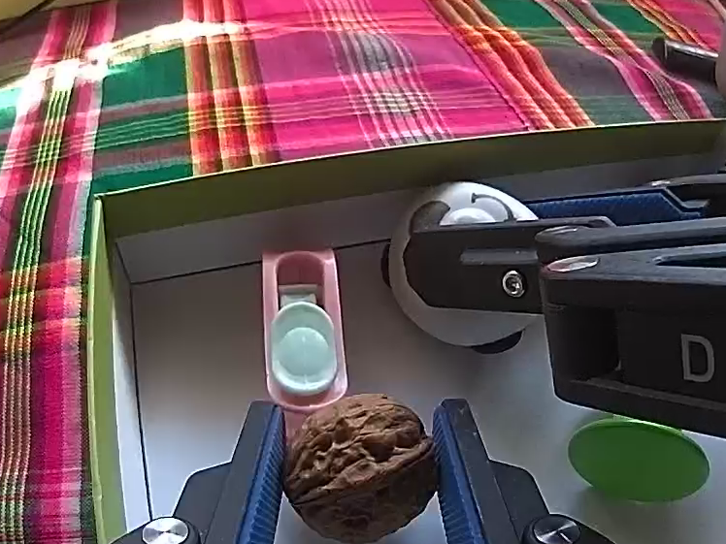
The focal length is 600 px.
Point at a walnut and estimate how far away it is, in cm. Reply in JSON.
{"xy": [359, 465], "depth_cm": 10.4}
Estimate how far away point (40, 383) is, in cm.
14.1
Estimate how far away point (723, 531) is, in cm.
12.2
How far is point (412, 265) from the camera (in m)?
0.141
